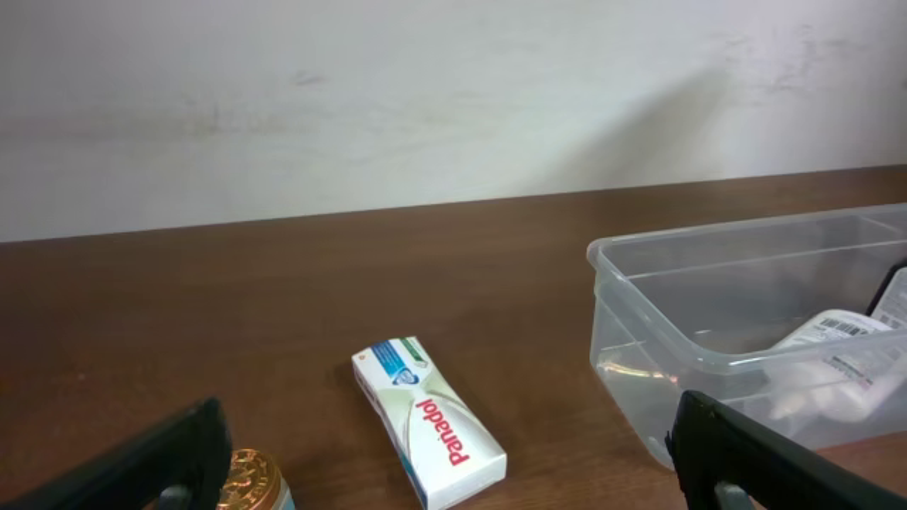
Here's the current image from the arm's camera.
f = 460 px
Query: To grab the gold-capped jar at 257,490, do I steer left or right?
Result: left
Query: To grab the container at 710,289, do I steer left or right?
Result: right
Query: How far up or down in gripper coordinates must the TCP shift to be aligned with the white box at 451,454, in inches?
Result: down: 5.6 in
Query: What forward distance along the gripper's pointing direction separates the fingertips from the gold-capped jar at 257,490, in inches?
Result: approx. 2.9 in
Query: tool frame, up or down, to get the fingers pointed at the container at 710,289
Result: down
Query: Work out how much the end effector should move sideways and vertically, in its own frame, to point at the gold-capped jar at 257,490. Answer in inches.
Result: left: 3.6 in and down: 4.8 in
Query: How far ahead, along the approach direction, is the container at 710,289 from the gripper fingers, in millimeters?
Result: approx. 243 mm
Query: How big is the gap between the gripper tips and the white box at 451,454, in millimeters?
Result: approx. 182 mm
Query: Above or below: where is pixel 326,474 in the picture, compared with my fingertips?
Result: below
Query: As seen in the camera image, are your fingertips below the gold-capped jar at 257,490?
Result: no
